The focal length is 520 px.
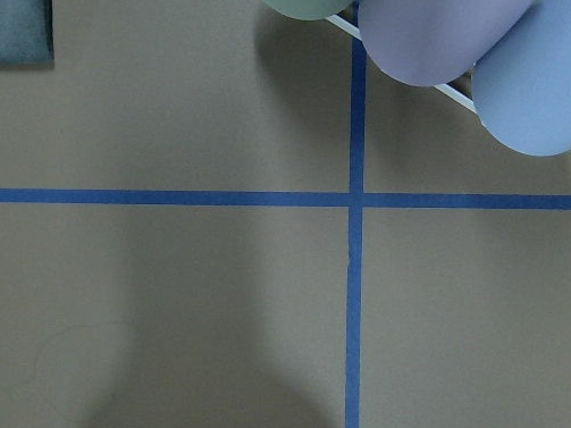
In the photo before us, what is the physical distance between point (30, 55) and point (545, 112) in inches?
13.24

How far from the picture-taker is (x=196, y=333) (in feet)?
1.235

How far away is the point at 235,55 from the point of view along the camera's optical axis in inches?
14.66

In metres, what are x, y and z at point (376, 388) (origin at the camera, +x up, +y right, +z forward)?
(-0.124, 0.064, 0.369)

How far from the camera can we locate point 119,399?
38.0cm

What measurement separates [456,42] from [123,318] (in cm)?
28.4

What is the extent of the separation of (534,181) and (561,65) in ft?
0.478

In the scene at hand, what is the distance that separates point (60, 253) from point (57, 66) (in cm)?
13.4

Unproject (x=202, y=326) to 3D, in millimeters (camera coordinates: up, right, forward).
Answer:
(-80, -59, 376)

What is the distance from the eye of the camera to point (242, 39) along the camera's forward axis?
0.372 m

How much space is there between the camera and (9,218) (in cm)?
38.4

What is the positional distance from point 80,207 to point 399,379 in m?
0.258

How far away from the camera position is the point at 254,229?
1.224 feet

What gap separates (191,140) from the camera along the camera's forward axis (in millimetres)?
375

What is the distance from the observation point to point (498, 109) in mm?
282

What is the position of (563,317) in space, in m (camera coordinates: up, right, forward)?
(-0.072, 0.194, 0.360)

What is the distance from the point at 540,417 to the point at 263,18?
34.1 cm

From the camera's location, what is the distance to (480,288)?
36.3 cm
